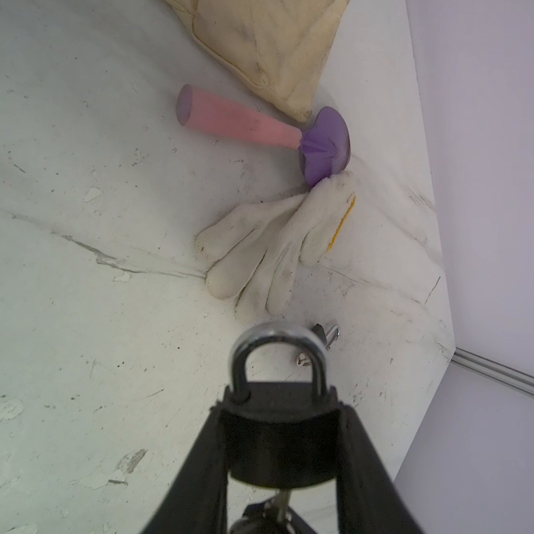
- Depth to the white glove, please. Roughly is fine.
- 0.29 m
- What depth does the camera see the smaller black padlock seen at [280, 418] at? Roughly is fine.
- 0.08 m
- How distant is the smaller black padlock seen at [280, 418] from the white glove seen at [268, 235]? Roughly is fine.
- 0.21 m
